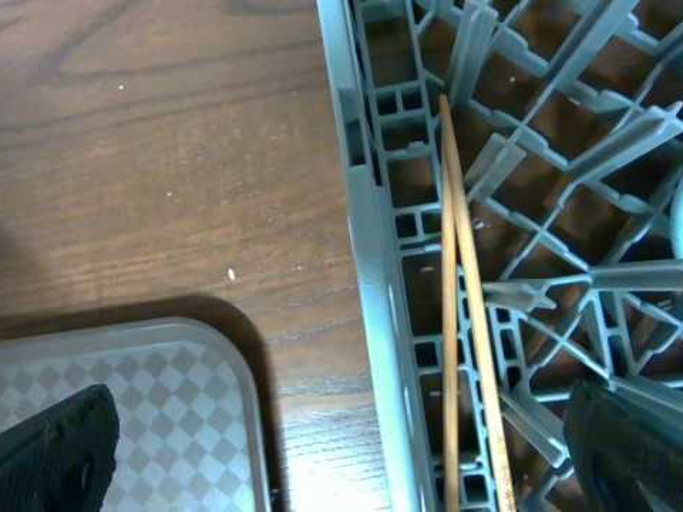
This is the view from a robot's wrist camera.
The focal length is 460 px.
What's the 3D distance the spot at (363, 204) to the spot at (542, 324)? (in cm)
12.3 cm
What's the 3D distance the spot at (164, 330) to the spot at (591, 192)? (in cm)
24.9 cm
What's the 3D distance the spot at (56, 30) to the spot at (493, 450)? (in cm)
36.4 cm
